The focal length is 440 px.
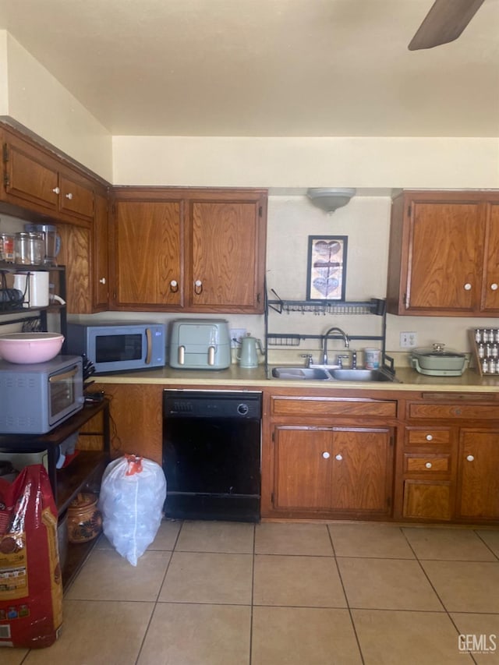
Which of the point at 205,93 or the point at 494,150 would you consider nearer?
the point at 205,93

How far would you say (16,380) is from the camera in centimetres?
183

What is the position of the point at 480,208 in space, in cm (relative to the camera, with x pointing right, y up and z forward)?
(140, 75, 269)

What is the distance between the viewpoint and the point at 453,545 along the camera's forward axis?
2.48 metres

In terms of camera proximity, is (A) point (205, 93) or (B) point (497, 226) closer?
(A) point (205, 93)

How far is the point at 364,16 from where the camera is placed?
1.54 meters

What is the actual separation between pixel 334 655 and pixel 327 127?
2635mm

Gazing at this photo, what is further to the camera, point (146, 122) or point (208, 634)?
point (146, 122)

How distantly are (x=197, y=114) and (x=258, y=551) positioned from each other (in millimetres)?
2417

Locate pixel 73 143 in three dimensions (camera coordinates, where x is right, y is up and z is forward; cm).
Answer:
(-90, 96, 226)

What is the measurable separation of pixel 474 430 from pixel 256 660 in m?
1.68

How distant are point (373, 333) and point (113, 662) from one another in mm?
2341

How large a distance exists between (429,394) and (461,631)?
1145 mm

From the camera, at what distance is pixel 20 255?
6.53 ft

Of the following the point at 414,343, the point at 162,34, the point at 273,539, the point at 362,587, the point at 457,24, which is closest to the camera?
the point at 457,24

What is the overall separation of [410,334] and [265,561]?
5.73 feet

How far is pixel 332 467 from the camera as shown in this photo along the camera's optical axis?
2621 millimetres

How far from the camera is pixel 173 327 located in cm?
284

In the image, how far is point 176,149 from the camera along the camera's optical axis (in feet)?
9.32

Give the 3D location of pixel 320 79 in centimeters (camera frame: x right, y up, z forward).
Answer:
(32, 115, 203)

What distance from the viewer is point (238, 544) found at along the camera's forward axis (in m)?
2.46

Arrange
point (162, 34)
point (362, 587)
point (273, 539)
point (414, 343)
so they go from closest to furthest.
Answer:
point (162, 34)
point (362, 587)
point (273, 539)
point (414, 343)

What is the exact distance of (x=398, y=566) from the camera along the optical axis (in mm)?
2285
